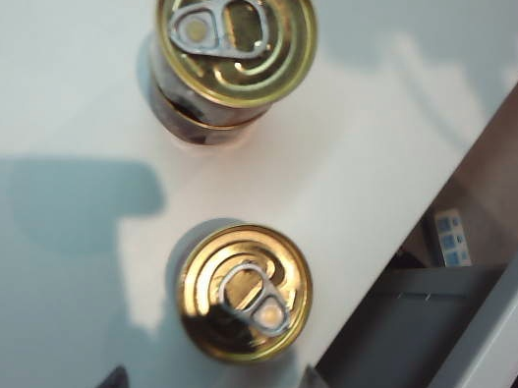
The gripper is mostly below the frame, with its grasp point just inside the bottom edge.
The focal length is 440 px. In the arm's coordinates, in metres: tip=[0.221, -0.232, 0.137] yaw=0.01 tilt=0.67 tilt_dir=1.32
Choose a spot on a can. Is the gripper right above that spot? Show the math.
Can: at (244, 280)
Where the gripper would land: (191, 332)
Gap right in the image ≈ 0.019 m
Gap up in the image ≈ 0.020 m
Image right, in the arm's axes = (cos(yaw), sin(yaw)) = (cos(0.01), sin(0.01)) = (1.000, 0.010)
Image up, in the arm's axes = (-sin(yaw), cos(yaw)) = (-0.010, 1.000)
Move = gap right × image right + gap up × image up = 0.019 × (1.000, 0.010) + 0.020 × (-0.010, 1.000) = (0.019, 0.020) m
New position = tip + move = (0.221, -0.232) + (0.019, 0.020) = (0.240, -0.212) m
Length of the move = √(0.019² + 0.020²) = 0.028 m
Lined up (within 0.02 m)? 0.028 ≥ 0.02, so no
